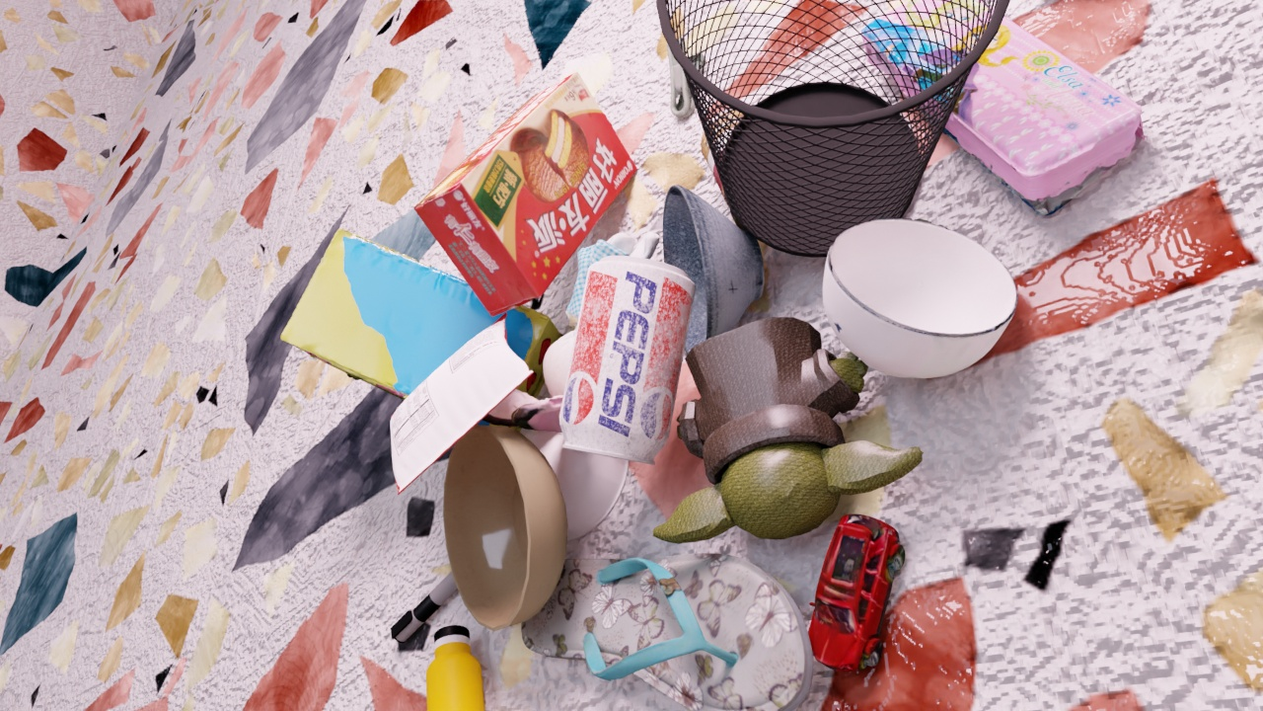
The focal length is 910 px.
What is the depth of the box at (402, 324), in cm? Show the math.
Edge pixels: (306, 286), (541, 381)
Actual span ≈ 22.9 cm
Apparent span = √((541 - 306)² + (381 - 286)²) = 253 px
Distance from the camera = focal length · actual span / apparent span = 910 · 22.9 / 253 = 82.4 cm
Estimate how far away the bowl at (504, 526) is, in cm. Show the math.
Edge pixels: (505, 426), (504, 628)
Actual span ≈ 15.3 cm
Apparent span = √((505 - 504)² + (628 - 426)²) = 202 px
Distance from the camera = focal length · actual span / apparent span = 910 · 15.3 / 202 = 68.9 cm
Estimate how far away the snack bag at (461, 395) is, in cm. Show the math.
Edge pixels: (394, 477), (524, 359)
Actual span ≈ 13.5 cm
Apparent span = √((524 - 394)² + (477 - 359)²) = 176 px
Distance from the camera = focal length · actual span / apparent span = 910 · 13.5 / 176 = 69.8 cm
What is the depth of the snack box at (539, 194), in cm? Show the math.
Edge pixels: (457, 269), (611, 126)
Actual span ≈ 18.6 cm
Apparent span = √((611 - 457)² + (269 - 126)²) = 210 px
Distance from the camera = focal length · actual span / apparent span = 910 · 18.6 / 210 = 80.6 cm
